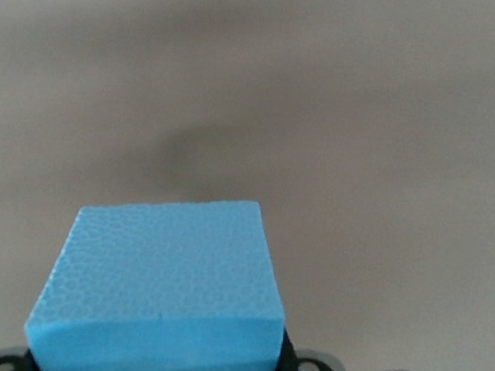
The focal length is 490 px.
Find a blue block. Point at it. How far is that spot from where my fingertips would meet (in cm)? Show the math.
Where the fingertips would meet: at (169, 321), depth: about 16.4 cm
Blue block: at (155, 325), depth: about 10.5 cm
Forward = object depth - fingertip depth = 10.5 - 16.4 = -5.9 cm
Right of the fingertips: about 0.1 cm
Down from the fingertips: about -2.1 cm
Total distance = sqrt(forward^2 + right^2 + down^2) = sqrt((-5.9)^2 + 0.1^2 + (-2.1)^2) = 6.3 cm
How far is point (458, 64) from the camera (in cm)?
27.2
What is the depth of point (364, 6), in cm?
25.9
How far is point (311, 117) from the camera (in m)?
0.285
